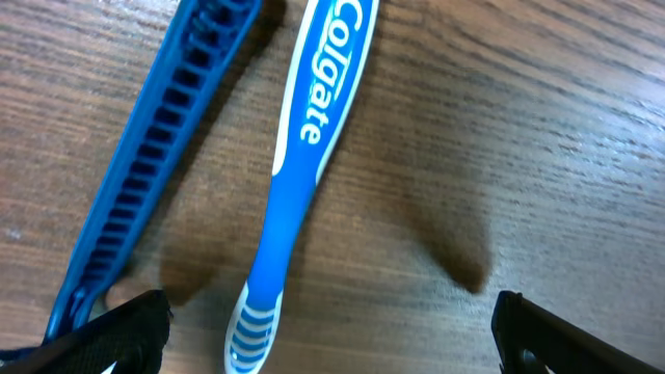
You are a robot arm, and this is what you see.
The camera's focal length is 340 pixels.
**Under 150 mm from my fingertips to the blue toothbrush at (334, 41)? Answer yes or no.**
yes

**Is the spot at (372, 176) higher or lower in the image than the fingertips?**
higher

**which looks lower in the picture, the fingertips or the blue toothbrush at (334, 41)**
the fingertips

